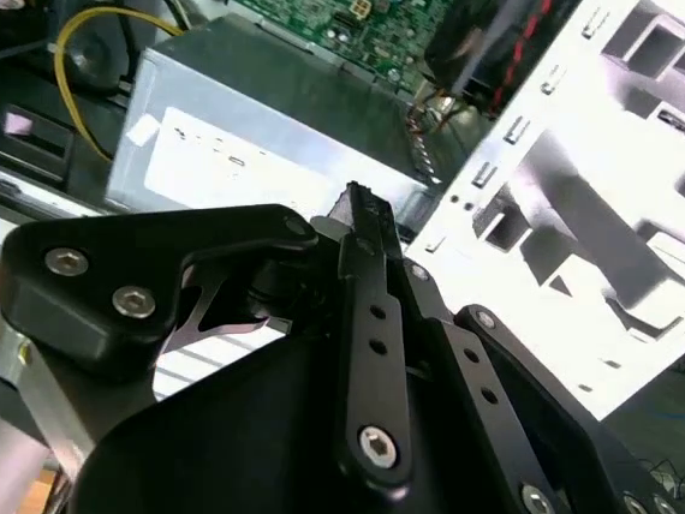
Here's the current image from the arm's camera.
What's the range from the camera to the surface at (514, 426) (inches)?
3.2 inches
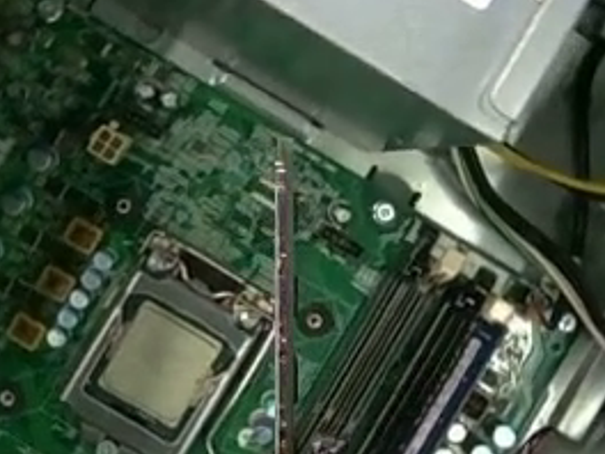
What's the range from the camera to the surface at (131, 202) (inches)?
11.9 inches
